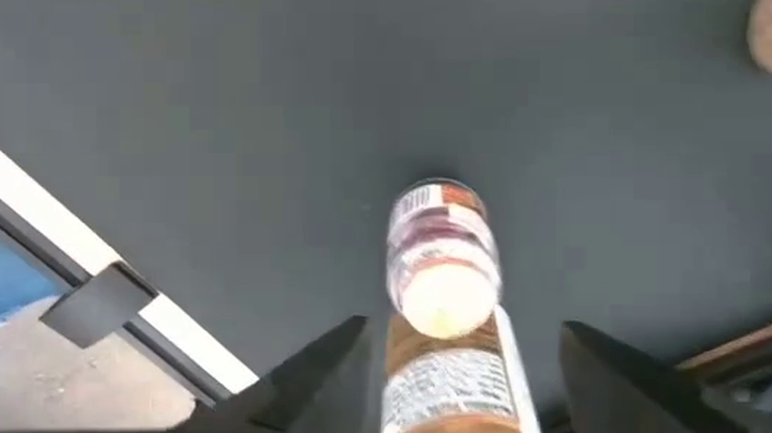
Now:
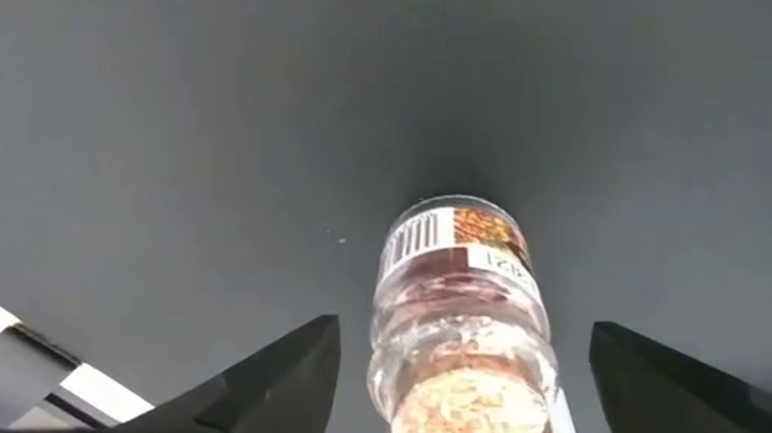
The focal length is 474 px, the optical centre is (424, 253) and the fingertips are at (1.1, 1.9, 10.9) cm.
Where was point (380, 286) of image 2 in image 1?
[391, 232]
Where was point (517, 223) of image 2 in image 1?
[480, 199]
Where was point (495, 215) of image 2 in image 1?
[466, 191]
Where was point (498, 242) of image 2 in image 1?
[468, 206]
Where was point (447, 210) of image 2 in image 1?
[436, 186]
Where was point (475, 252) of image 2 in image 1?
[453, 209]
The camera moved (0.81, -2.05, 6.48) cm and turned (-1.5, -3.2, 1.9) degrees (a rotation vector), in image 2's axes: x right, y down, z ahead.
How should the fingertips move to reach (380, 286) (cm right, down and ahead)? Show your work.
Same point in image 1: (391, 232)
Lens distortion: small
Without the rotation = (391, 232) rotated by (1.5, 3.2, -1.9) degrees = (417, 220)
Shift in y = 220 - 286 = -66 px
Pixels from centre = 220 - 253 = -33 px
Depth = (focal length · move down - pixels from centre · move ahead) / shift = (474 · (-2.05) - (-33) · 6.48) / (-66) = (-971.7 - (-213.84)) / (-66) = -757.86 / (-66) = 11.5 cm
Right of the camera = (x - centre x) · depth / focal length = (380 - 424) · 11.5 / 474 = -1.1 cm
Down from the camera = (y - centre y) · depth / focal length = (286 - 253) · 11.5 / 474 = 0.8 cm
From the fingertips = (right, down, depth) - fingertips = (-1.1, 0.8, 11.5) - (1.1, 1.9, 10.9) = (-2.2, -1.1, 0.6) cm
Is that point where the fingertips would close? maybe
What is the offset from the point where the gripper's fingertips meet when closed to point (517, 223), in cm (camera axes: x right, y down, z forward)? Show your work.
Same point in image 1: (480, 199)
Lens distortion: small
Without the rotation = (480, 199) rotated by (1.5, 3.2, -1.9) degrees = (505, 184)
Shift in y = 184 - 223 = -39 px
Pixels from centre = 184 - 253 = -69 px
Depth = (focal length · move down - pixels from centre · move ahead) / shift = (474 · (-2.05) - (-69) · 6.48) / (-39) = (-971.7 - (-447.12)) / (-39) = -524.58 / (-39) = 13.5 cm
Right of the camera = (x - centre x) · depth / focal length = (517 - 424) · 13.5 / 474 = 2.6 cm
Down from the camera = (y - centre y) · depth / focal length = (223 - 253) · 13.5 / 474 = -0.9 cm
From the fingertips = (right, down, depth) - fingertips = (2.6, -0.9, 13.5) - (1.1, 1.9, 10.9) = (1.5, -2.8, 2.6) cm
Is that point where the fingertips would close? no
